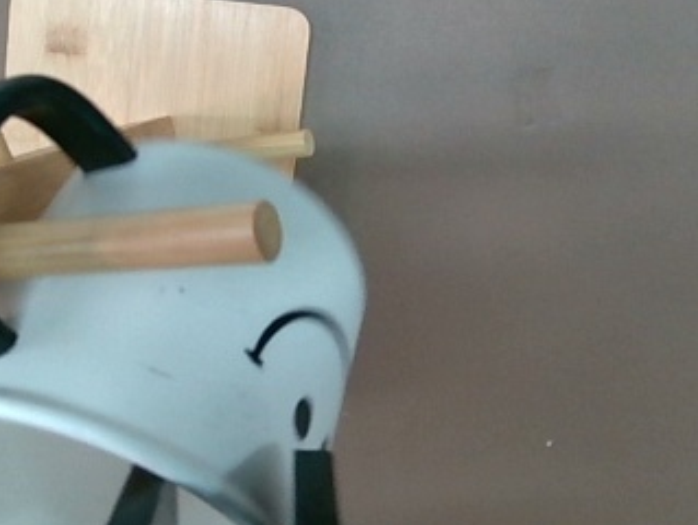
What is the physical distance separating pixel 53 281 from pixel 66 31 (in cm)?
31.5

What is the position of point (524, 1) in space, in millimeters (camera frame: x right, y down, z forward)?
(92, -138, 443)

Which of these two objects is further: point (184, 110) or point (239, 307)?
point (184, 110)

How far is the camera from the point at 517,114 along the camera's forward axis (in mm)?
457

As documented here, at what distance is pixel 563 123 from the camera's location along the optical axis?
18.06 inches

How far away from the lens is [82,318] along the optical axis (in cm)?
15.2

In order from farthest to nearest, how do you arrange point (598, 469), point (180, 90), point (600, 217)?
point (598, 469), point (600, 217), point (180, 90)

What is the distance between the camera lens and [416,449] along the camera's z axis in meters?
0.497

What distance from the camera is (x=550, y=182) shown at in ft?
1.527

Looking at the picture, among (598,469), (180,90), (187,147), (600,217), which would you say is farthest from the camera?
(598,469)

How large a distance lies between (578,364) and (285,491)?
360 mm

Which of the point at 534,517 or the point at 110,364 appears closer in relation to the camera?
the point at 110,364

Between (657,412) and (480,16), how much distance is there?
0.242 metres

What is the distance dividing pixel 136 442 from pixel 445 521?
39.4 cm

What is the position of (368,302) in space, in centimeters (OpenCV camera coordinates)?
(1.0, 2.2, 47.7)

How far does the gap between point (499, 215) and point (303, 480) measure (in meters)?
0.337

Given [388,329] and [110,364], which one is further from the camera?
[388,329]

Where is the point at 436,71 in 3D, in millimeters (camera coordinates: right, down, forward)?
(47, -102, 450)

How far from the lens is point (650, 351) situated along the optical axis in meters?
0.488

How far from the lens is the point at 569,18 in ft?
1.464

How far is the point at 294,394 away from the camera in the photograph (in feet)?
0.543

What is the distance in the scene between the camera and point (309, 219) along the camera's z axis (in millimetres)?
187

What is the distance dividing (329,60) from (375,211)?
0.281ft
